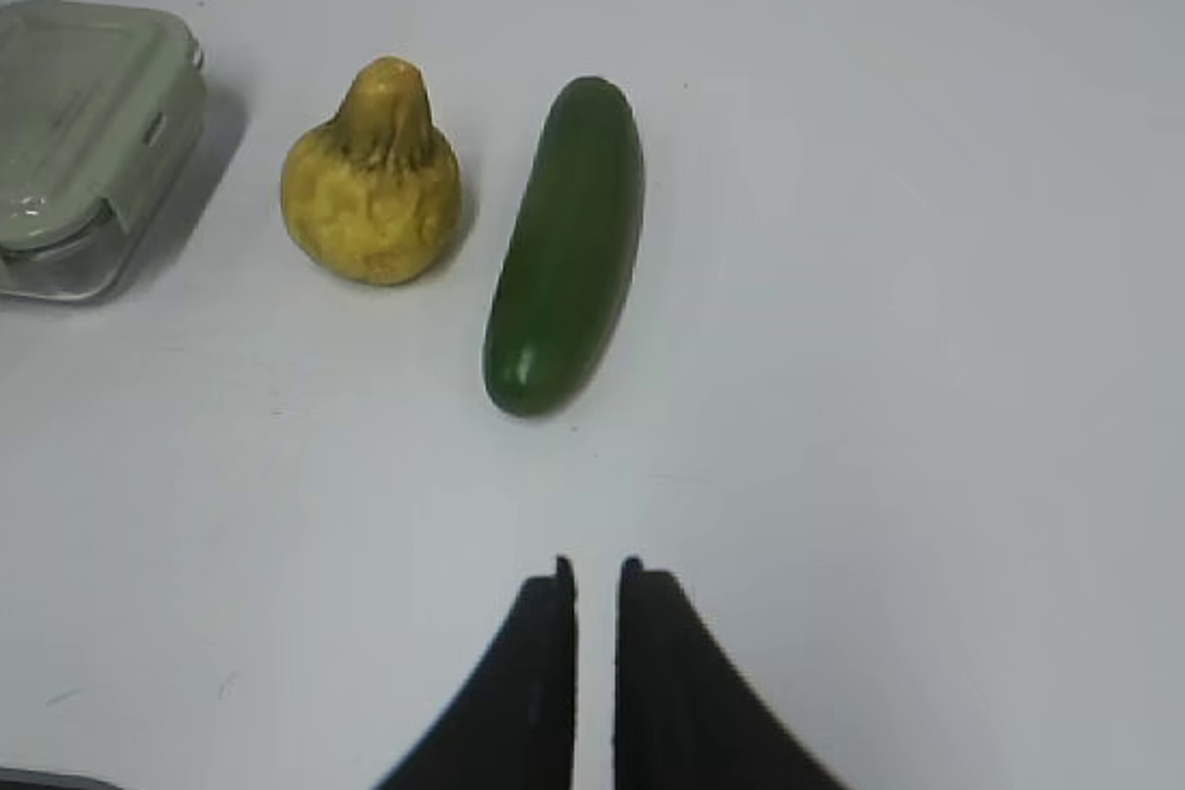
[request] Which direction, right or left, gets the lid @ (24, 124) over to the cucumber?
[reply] right
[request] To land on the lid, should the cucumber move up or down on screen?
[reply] up
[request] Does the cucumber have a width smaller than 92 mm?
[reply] yes
